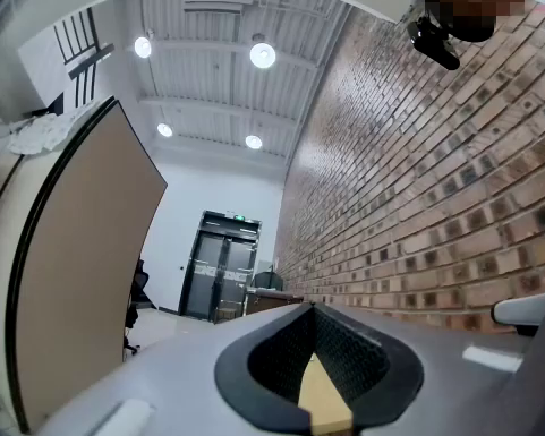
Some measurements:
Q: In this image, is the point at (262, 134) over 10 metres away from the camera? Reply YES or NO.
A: NO
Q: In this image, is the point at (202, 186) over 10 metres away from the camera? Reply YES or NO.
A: NO
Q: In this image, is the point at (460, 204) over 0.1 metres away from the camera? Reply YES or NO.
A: YES
